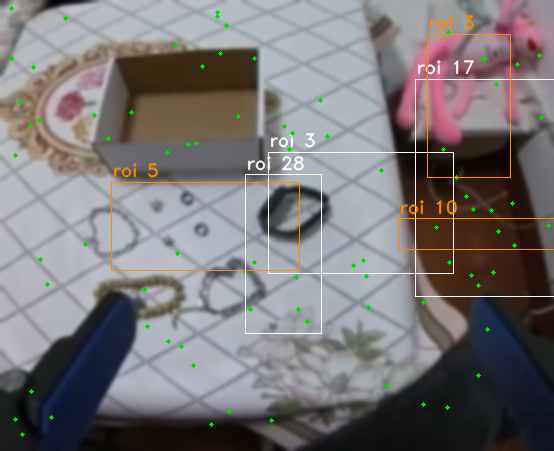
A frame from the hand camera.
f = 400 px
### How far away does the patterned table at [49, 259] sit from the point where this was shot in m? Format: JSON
{"result_m": 0.403}

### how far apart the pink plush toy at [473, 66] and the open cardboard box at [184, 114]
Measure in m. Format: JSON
{"result_m": 0.696}

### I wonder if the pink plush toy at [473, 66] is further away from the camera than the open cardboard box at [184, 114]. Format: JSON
{"result": true}

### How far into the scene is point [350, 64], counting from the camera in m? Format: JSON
{"result_m": 0.499}

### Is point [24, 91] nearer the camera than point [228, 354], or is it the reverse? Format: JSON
{"result": "point [228, 354]"}

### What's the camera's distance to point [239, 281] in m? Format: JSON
{"result_m": 0.406}

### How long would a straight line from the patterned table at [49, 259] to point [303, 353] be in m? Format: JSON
{"result_m": 0.299}

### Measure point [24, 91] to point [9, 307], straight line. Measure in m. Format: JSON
{"result_m": 0.309}

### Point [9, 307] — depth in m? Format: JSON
{"result_m": 0.382}

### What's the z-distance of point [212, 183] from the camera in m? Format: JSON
{"result_m": 0.440}

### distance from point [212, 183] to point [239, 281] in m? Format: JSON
{"result_m": 0.114}

